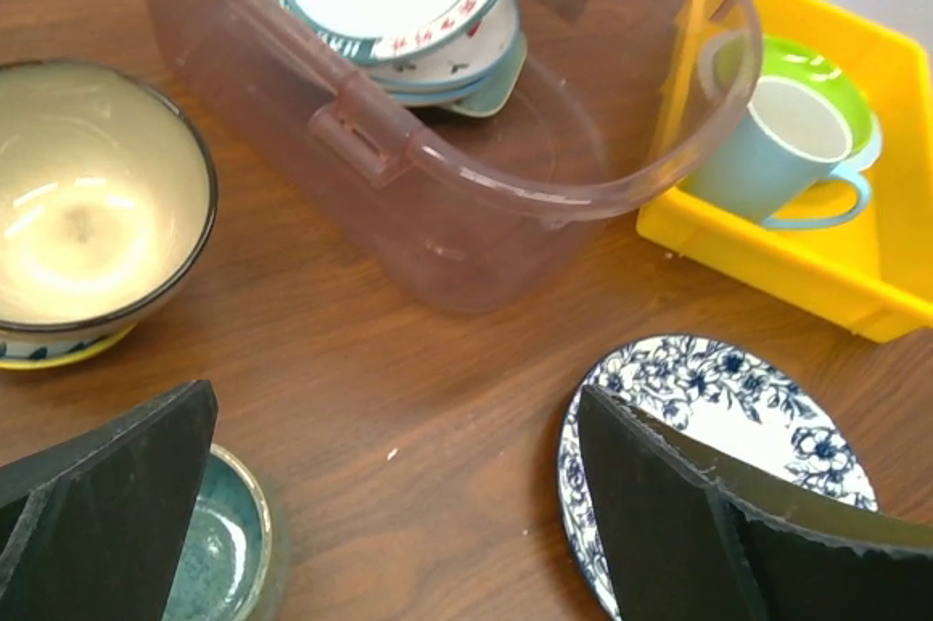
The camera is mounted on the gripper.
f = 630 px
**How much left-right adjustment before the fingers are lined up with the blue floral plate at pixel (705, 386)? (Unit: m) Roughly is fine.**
0.20 meters right

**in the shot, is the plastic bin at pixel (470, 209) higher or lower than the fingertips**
higher

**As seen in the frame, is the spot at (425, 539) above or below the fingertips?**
below

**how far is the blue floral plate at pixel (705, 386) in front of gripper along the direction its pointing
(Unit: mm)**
155 millimeters

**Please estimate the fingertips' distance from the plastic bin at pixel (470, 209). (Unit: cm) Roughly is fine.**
18 centimeters

